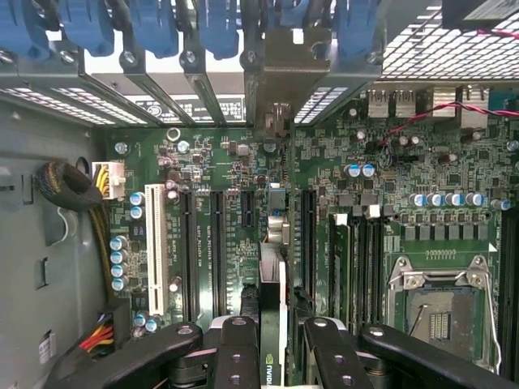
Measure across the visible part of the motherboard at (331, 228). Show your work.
Real size ≈ 27.5 cm
Opposite edges: (110, 208), (500, 244)
Apparent size = √((500 − 110)² + (244 − 208)²) = 392 px
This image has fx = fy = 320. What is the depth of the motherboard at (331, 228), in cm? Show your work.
Distance from the camera = focal length × real size ÷ apparent size = 320 × 27.5 ÷ 392 = 22.4 cm
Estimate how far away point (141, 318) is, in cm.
21.5
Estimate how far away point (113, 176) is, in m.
0.20
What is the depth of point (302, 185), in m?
0.22
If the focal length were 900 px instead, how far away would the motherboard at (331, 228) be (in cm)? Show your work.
Distance from the camera = focal length × real size ÷ apparent size = 900 × 27.5 ÷ 392 = 63.1 cm
